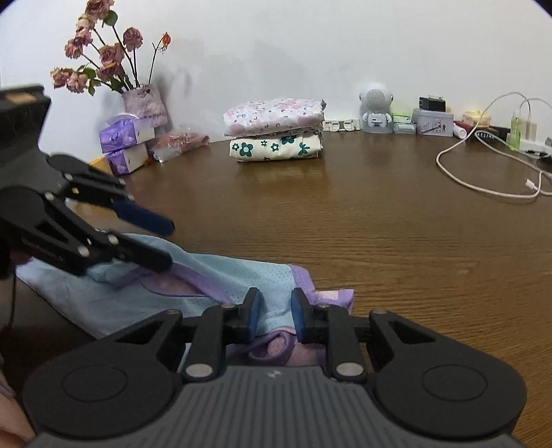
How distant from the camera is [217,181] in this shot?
41.9 centimetres

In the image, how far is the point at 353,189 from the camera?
316 millimetres

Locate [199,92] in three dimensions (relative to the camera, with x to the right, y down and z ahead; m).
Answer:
(-0.234, -0.434, 0.694)

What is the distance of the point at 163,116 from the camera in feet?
2.309

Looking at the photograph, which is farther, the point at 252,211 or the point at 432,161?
the point at 432,161

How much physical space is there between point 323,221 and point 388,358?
0.673ft

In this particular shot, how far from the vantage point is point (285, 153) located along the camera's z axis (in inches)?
17.25

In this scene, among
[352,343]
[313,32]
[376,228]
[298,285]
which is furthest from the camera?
[313,32]

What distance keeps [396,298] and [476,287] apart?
7.0 centimetres

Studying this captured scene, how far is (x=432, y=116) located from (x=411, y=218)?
0.463m

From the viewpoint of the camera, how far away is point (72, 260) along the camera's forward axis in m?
0.120

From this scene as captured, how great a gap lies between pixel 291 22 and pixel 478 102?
577mm

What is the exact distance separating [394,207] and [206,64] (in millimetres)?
697

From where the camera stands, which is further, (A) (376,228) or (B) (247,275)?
(A) (376,228)

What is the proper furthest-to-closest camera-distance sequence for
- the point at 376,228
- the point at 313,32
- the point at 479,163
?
1. the point at 313,32
2. the point at 479,163
3. the point at 376,228

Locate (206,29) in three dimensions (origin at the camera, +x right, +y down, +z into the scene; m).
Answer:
(-0.204, -0.604, 0.574)

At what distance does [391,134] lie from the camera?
560 mm

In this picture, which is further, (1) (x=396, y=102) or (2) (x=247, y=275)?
(1) (x=396, y=102)

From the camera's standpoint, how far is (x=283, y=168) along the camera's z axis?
1.391ft

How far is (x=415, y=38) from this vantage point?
463mm

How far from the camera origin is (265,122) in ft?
1.354

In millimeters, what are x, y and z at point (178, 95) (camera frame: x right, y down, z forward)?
(-311, -441, 711)

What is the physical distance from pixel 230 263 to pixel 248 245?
6.2 cm
